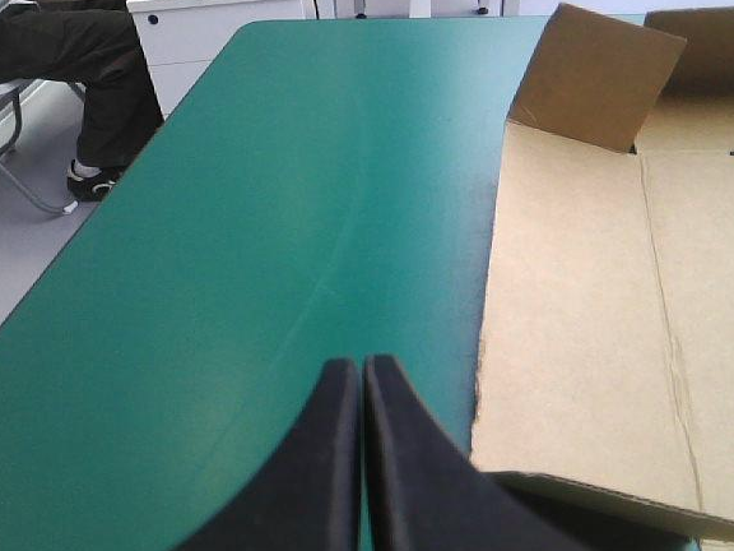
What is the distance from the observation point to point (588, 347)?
13.96 inches

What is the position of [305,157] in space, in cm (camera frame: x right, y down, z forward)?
(-5.1, -9.8, 51.5)

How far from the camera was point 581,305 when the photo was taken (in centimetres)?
37.8

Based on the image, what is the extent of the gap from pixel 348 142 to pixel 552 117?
0.166 meters

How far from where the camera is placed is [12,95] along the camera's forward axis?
1620 millimetres

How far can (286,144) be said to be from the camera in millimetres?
530

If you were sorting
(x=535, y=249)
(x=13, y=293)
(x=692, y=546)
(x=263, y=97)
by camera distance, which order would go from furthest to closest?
(x=13, y=293), (x=263, y=97), (x=535, y=249), (x=692, y=546)

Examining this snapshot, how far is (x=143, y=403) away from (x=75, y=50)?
4.385 feet

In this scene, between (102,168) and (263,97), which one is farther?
(102,168)

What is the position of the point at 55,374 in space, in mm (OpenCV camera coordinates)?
(-176, 55, 359)

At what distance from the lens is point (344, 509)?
0.240 ft

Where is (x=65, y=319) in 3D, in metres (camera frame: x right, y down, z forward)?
(-0.186, 0.027, 0.391)

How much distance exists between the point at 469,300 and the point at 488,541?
1.071 ft

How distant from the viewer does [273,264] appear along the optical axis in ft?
1.374

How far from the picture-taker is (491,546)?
2.50 inches

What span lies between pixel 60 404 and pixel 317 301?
6.00 inches

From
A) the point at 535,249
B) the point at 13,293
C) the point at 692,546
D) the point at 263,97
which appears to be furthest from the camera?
the point at 13,293

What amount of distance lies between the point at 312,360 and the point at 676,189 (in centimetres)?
29.2

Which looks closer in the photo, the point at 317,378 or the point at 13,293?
the point at 317,378

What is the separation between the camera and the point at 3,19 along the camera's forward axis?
1.585 metres

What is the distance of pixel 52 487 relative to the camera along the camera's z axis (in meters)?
0.308

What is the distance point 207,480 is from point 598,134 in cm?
35.8

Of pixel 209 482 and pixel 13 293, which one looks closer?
pixel 209 482
